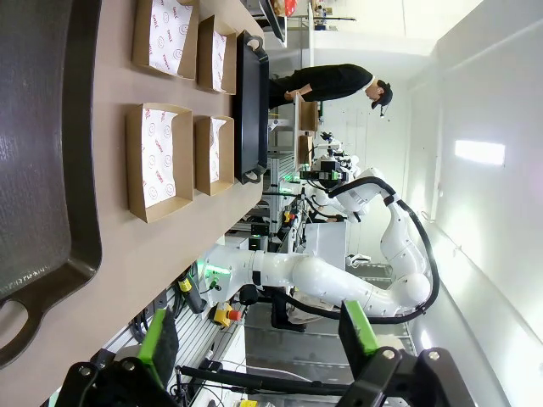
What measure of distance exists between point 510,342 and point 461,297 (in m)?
1.049

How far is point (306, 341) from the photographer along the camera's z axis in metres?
4.044

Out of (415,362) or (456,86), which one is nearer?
(415,362)

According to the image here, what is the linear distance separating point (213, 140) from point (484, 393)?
9.612ft

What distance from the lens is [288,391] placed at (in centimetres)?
62.6

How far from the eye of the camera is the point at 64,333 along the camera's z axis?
23.7 cm

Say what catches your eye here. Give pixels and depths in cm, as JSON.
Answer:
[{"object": "brown tray", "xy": [42, 127], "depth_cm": 20.7}]

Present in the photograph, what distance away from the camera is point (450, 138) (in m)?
3.282

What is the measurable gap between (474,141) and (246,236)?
2514 millimetres

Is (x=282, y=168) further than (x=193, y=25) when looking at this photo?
Yes

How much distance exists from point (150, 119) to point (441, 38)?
4343mm

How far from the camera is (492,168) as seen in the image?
91.34 inches

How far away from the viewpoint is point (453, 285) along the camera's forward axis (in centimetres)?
300.3

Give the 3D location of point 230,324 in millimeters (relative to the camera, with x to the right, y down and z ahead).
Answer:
(-160, 464, 1157)

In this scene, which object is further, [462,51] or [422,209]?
[422,209]

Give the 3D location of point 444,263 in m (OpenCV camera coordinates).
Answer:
(2.148, 0.687, 3.340)

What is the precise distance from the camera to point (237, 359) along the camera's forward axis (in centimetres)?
114.4

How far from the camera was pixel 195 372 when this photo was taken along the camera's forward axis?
0.636 m
